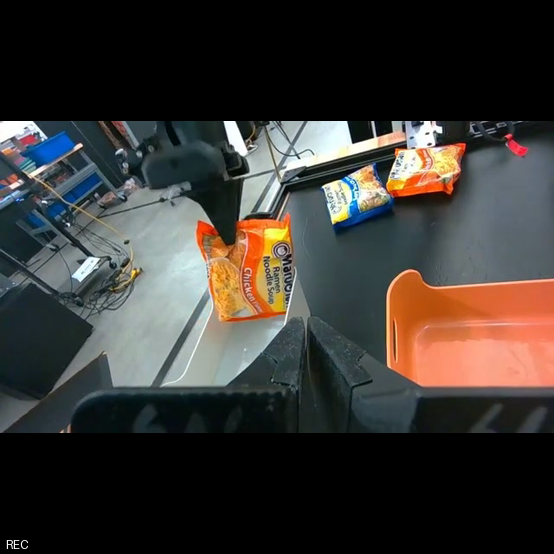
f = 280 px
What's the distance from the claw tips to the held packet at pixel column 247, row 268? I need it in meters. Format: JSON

{"answer_m": 0.222}

